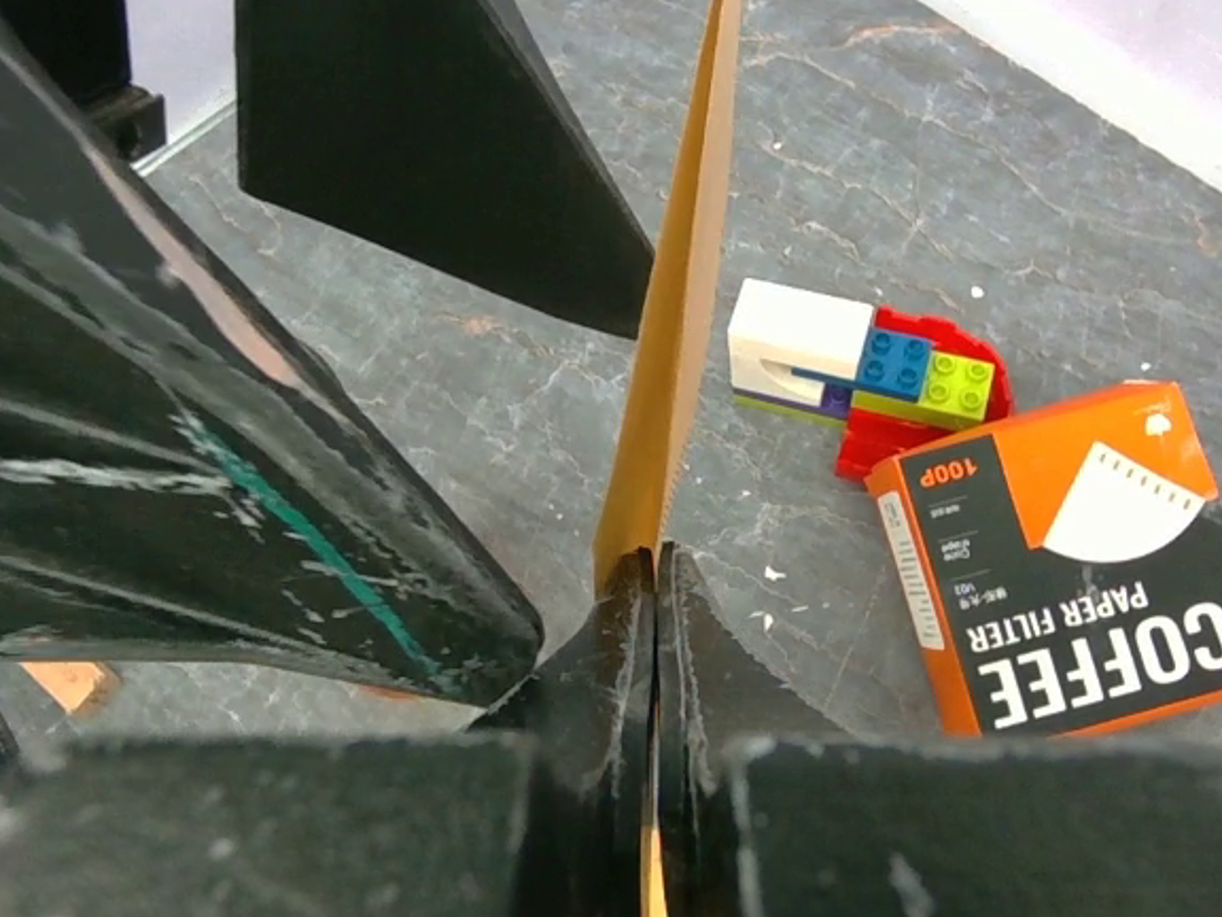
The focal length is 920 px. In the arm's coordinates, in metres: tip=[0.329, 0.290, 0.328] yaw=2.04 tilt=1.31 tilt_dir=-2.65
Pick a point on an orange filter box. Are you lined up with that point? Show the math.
Orange filter box: pixel (1068, 561)
Going straight down, the gripper lands at: (658, 570)
Gap right in the image ≈ 0.149 m
Gap up in the image ≈ 0.078 m
Image right, in the arm's axes = (cos(yaw), sin(yaw)) = (cos(2.04), sin(2.04)) = (-0.452, 0.892)
Image up, in the arm's axes = (-sin(yaw), cos(yaw)) = (-0.892, -0.452)
Move = gap right · image right + gap up · image up = 0.149 · (-0.452, 0.892) + 0.078 · (-0.892, -0.452) = (-0.137, 0.098) m
New position = tip + move = (0.329, 0.290) + (-0.137, 0.098) = (0.192, 0.388) m
Distance to move = √((-0.137)² + 0.098²) = 0.168 m
Lined up (within 0.02 m)? 0.168 ≥ 0.02, so no
